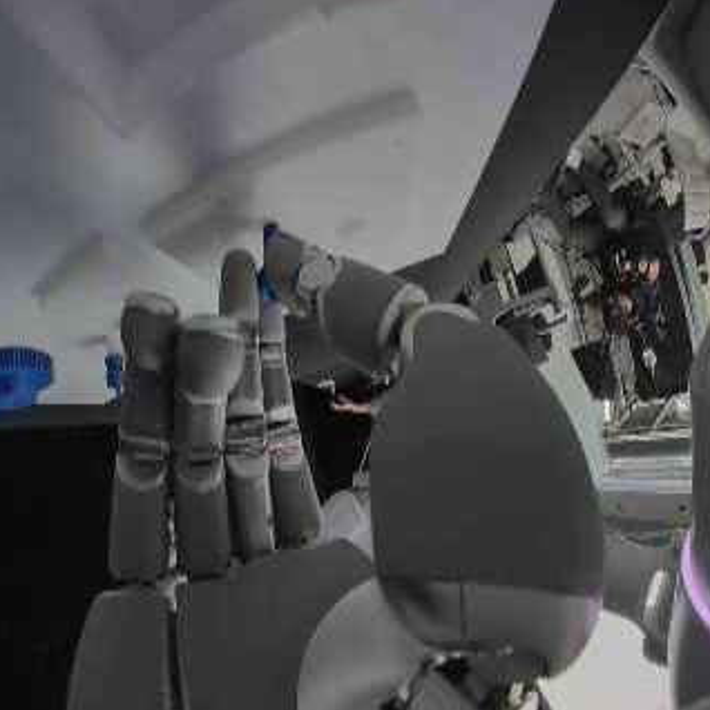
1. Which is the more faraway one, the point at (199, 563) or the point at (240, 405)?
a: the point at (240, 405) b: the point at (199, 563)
a
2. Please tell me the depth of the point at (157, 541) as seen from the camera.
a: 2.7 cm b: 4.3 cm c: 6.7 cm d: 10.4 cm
c
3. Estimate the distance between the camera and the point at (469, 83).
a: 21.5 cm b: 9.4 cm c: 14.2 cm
b
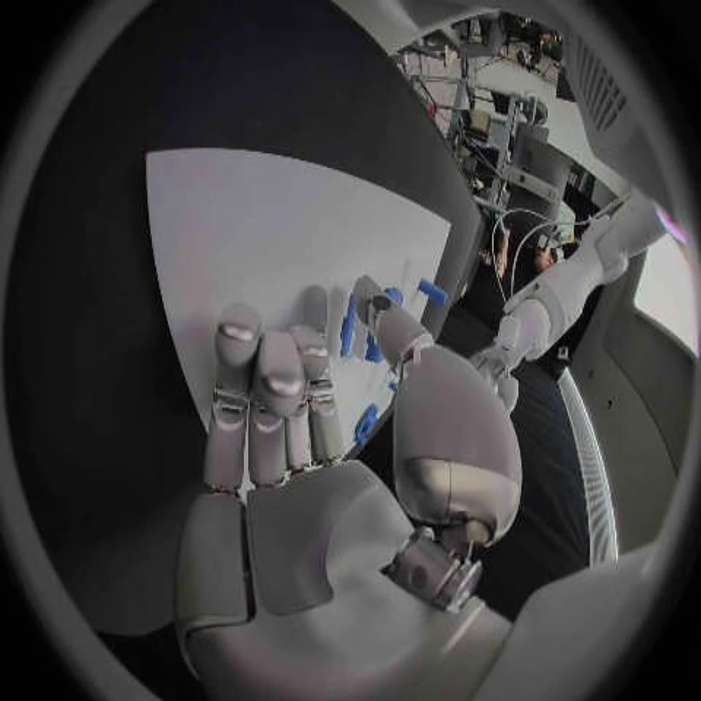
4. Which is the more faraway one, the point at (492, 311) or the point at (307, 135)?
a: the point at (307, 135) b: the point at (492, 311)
b
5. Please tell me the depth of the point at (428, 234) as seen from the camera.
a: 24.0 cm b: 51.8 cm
a
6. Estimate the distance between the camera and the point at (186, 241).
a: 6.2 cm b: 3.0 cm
a
